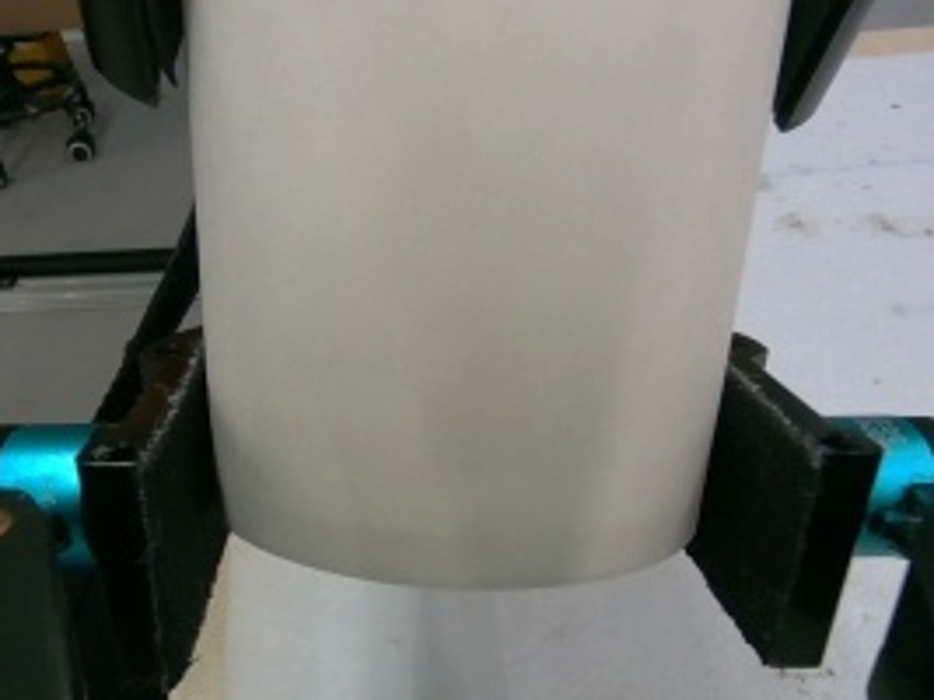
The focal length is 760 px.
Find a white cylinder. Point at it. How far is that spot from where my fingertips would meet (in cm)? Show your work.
Where the fingertips would meet: at (444, 463), depth ≈ 11.2 cm
White cylinder: at (480, 159), depth ≈ 6.7 cm
Ahead = object depth - fingertip depth = 6.7 - 11.2 = -4.5 cm
Right of the fingertips ≈ 0.0 cm
Down from the fingertips ≈ -3.0 cm
Straight-line distance = sqrt(ahead^2 + right^2 + down^2) = sqrt((-4.5)^2 + 0.0^2 + (-3.0)^2) = 5.4 cm
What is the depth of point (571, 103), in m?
0.066
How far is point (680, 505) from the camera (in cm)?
8.7
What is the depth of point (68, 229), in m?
1.623
